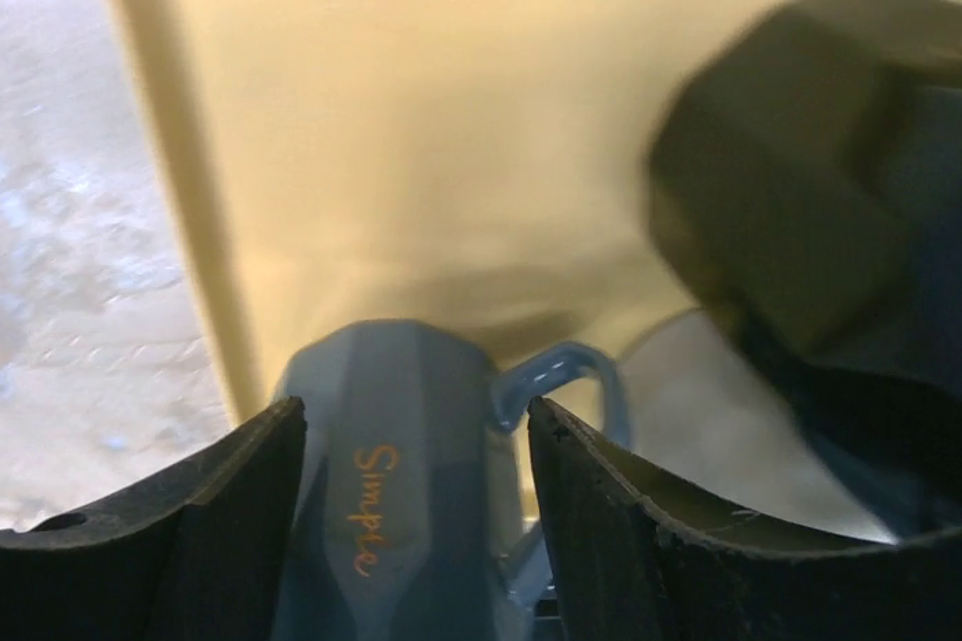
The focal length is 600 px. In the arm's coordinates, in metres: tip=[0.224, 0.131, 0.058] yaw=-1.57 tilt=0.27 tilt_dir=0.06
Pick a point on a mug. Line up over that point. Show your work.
Mug: pixel (409, 584)
Where the gripper would land: (411, 443)
Offset right in the image ≈ 0.000 m
Offset up in the image ≈ -0.006 m
Image right, in the arm's axes = (cos(yaw), sin(yaw)) = (cos(-1.57), sin(-1.57)) = (0.001, -1.000)
Image up, in the arm's axes = (-sin(yaw), cos(yaw)) = (1.000, 0.001)
Move = offset right × image right + offset up × image up = 0.000 × (0.001, -1.000) + (-0.006) × (1.000, 0.001) = (-0.006, 0.000) m
Goal = tip + move = (0.224, 0.131) + (-0.006, 0.000) = (0.218, 0.131) m
Distance to move = √((-0.006)² + 0.000²) = 0.006 m
Lined up before the move (within 0.02 m)? 0.006 < 0.02, so yes
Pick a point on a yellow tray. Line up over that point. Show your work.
Yellow tray: pixel (405, 140)
Where the gripper would land: (411, 443)
Offset right in the image ≈ -0.002 m
Offset up in the image ≈ 0.062 m
Image right, in the arm's axes = (cos(yaw), sin(yaw)) = (cos(-1.57), sin(-1.57)) = (0.001, -1.000)
Image up, in the arm's axes = (-sin(yaw), cos(yaw)) = (1.000, 0.001)
Move = offset right × image right + offset up × image up = -0.002 × (0.001, -1.000) + 0.062 × (1.000, 0.001) = (0.062, 0.002) m
Goal = tip + move = (0.224, 0.131) + (0.062, 0.002) = (0.286, 0.133) m
Distance to move = √(0.062² + 0.002²) = 0.062 m
Lined up before the move (within 0.02 m)? 0.062 ≥ 0.02, so no
